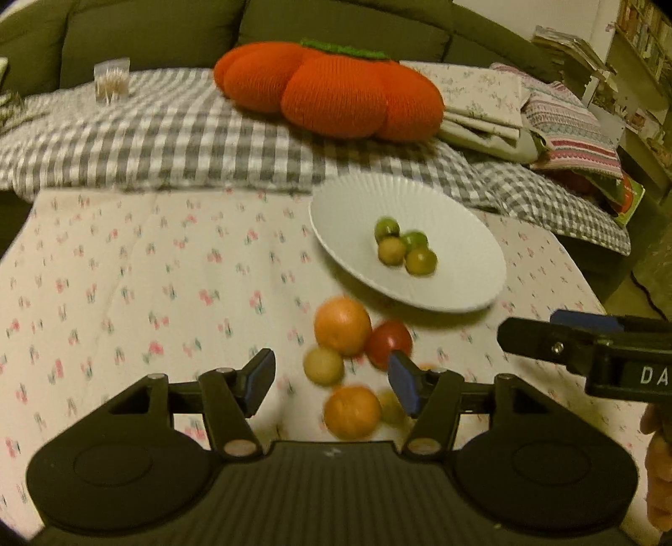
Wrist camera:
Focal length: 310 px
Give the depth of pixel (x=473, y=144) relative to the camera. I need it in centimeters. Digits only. 53.9
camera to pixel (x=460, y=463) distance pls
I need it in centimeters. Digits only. 5.2
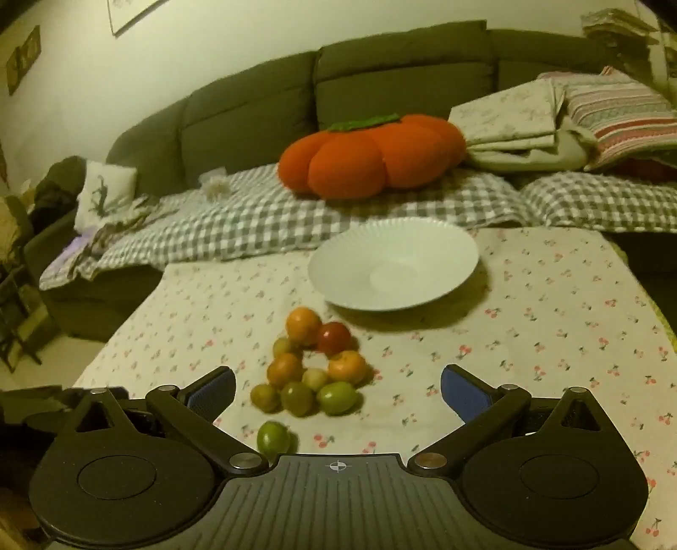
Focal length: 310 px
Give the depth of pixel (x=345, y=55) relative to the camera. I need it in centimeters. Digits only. 82.9
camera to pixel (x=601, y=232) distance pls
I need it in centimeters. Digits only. 37.5
